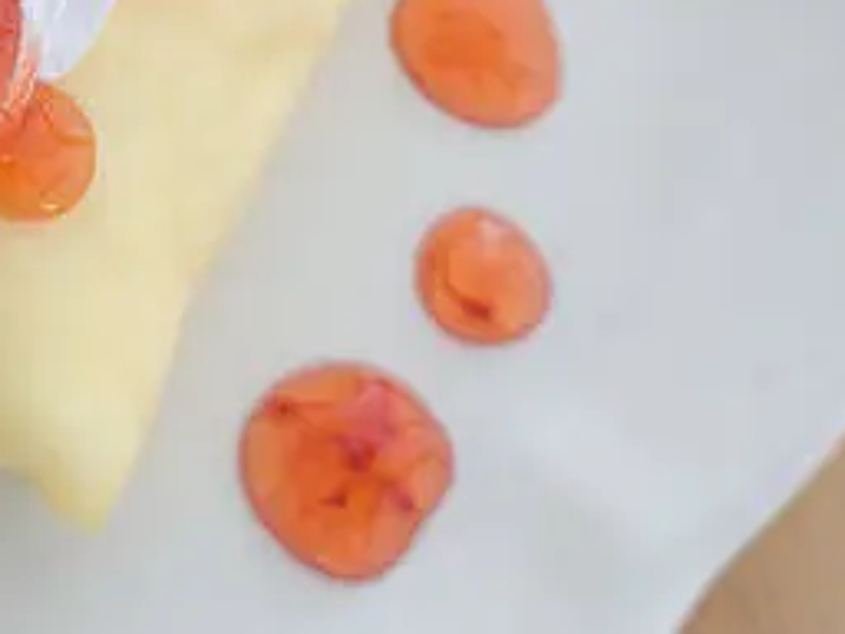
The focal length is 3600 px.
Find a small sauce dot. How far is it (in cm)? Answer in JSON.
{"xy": [344, 467], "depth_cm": 36.6}
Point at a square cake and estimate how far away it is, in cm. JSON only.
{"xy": [173, 28], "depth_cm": 35.8}
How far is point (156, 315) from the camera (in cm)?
35.7
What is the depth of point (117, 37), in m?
0.357
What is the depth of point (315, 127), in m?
0.376
